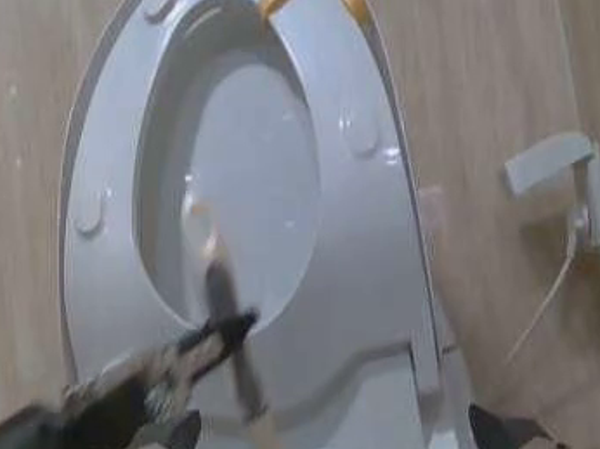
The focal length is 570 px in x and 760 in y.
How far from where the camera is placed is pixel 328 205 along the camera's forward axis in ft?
1.757

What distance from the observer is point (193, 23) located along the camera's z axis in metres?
0.671

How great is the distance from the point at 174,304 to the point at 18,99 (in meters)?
0.586

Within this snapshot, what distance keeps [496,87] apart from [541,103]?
2.69 inches

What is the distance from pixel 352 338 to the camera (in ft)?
1.716

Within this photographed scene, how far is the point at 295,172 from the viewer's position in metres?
0.635

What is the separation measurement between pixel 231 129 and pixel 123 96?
12.4 centimetres

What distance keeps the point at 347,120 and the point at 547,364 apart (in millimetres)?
436

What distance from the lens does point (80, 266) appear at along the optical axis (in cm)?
58.3

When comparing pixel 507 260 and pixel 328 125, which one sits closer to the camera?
pixel 328 125

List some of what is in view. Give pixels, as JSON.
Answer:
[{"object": "brush", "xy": [259, 427]}]

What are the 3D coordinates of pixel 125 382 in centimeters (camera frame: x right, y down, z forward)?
(-9.6, 6.6, 31.0)

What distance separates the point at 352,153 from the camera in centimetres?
54.4

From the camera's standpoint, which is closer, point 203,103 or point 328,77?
point 328,77

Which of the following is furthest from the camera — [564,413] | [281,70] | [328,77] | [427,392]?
[564,413]

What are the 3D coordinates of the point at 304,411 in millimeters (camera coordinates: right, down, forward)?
(4, 137, 539)

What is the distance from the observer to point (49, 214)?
38.45 inches

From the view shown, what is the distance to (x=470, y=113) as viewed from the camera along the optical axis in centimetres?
85.7
